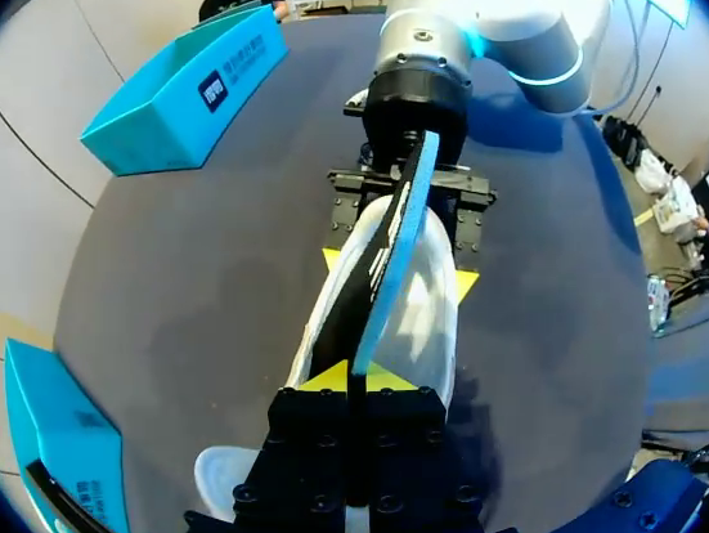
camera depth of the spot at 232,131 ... 14.4 inches
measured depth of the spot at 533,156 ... 11.0 inches
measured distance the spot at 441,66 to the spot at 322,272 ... 8.5 inches
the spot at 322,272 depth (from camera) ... 10.2 inches
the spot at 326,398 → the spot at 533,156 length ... 14.4 inches
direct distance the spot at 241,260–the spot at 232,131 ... 9.4 inches
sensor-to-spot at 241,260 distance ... 10.8 inches
